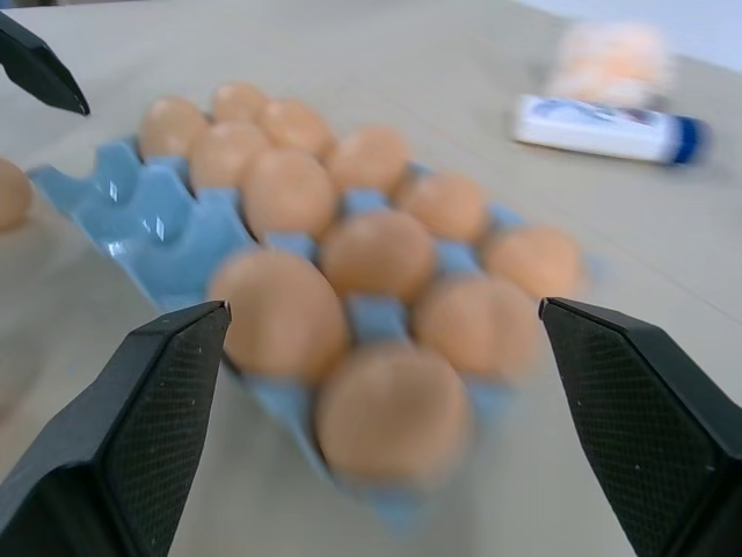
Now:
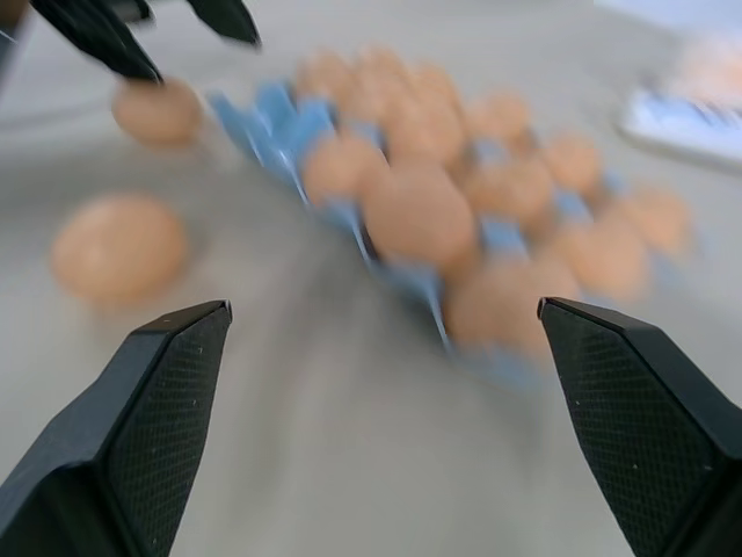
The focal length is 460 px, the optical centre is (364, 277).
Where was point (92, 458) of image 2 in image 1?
on the gripper
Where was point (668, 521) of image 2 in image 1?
on the gripper
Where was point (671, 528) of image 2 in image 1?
on the gripper
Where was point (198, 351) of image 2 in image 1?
on the gripper
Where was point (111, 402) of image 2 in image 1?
on the gripper
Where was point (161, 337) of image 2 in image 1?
on the gripper
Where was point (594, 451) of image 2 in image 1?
on the gripper
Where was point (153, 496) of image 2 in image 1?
on the gripper
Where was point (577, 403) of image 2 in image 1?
on the gripper
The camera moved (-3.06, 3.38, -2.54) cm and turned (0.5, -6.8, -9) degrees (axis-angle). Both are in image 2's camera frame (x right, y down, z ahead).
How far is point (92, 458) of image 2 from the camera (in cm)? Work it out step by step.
Same point in image 1: it moves with the camera, so can't triangulate
Depth ~ 5.4 cm
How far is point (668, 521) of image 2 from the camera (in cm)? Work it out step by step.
Same point in image 1: it moves with the camera, so can't triangulate
Depth ~ 6.3 cm
